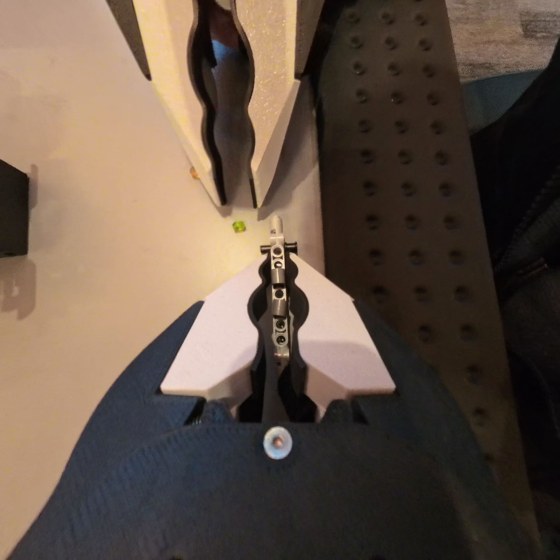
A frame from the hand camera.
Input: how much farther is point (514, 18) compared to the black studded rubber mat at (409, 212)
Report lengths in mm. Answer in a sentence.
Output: In this image, point (514, 18) is behind the black studded rubber mat at (409, 212) by roughly 950 mm.
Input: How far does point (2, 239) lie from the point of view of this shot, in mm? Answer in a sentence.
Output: The camera sees point (2, 239) at a depth of 136 mm.
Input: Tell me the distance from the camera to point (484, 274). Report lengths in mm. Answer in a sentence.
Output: The picture puts point (484, 274) at a depth of 136 mm.
